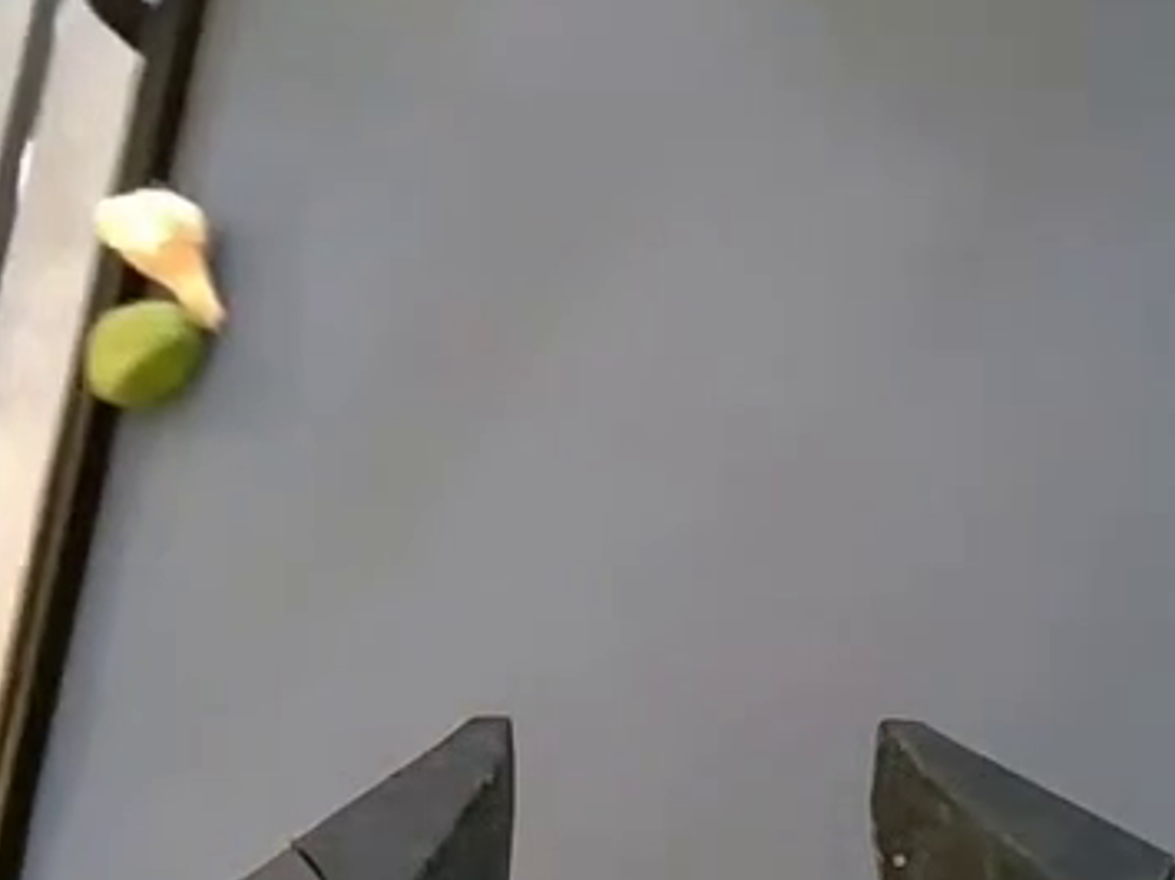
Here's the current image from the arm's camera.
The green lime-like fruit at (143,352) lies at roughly 19.4 inches from the camera.
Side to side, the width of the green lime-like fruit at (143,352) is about 1.9 inches.
